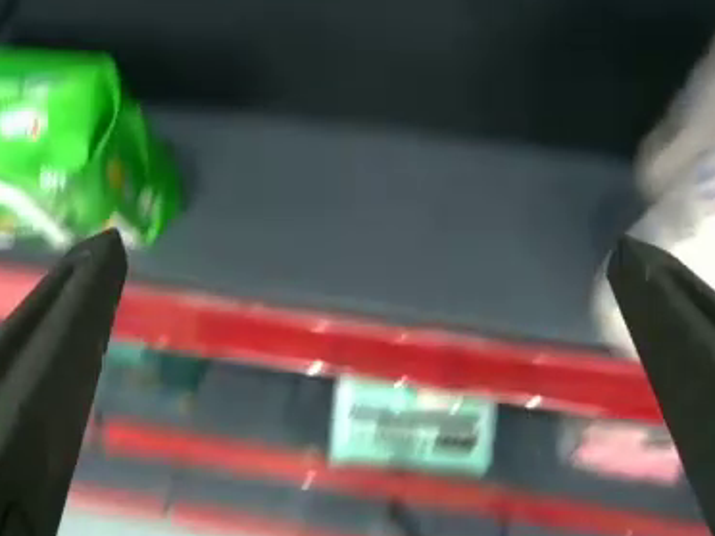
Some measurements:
Estimate how far from the lens the grey shelf at x=345, y=216 is.
[A] 357.7cm
[B] 169.7cm
[C] 38.2cm
[D] 80.5cm
[C]
how far between point x=66, y=237 and the grey shelf at x=345, y=216
[A] 7.4cm
[B] 15.8cm
[B]
Does point x=617, y=404 fall at a range of less than 20cm from the camera?
[A] Yes
[B] No
[B]
Which has more distance from the camera: point x=423, y=87 or point x=66, y=237?
[A] point x=423, y=87
[B] point x=66, y=237
[A]
What distance is point x=494, y=164 from the camera at?
[A] 68.6cm
[B] 116.6cm
[C] 198.2cm
[D] 40.3cm
[D]
Let me know the depth of point x=200, y=498.
[A] 97.0cm
[B] 160.8cm
[A]
Find the distance between point x=110, y=102 and the camera.
[A] 55.7cm
[B] 29.5cm
[B]
